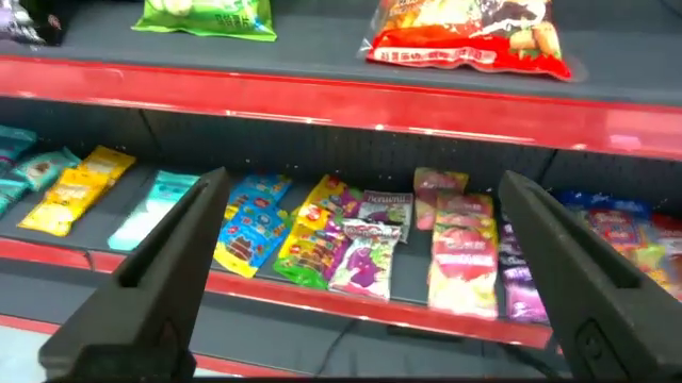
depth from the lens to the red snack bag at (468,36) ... 30.4cm.
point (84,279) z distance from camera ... 104.0cm.
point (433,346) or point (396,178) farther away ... Point (433,346).
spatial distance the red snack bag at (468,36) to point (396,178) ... 49.1cm.
